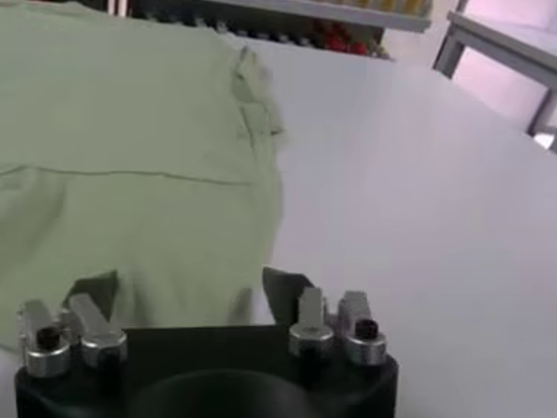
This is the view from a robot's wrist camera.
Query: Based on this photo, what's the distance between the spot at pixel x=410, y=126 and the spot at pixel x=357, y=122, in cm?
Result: approx. 6.4cm
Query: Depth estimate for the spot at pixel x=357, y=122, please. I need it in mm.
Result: approx. 469mm
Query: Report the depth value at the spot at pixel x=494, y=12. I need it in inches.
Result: approx. 90.8in
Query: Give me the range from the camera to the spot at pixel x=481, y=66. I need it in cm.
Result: approx. 242.1cm
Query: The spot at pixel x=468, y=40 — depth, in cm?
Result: approx. 135.3cm
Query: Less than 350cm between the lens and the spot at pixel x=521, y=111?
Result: yes
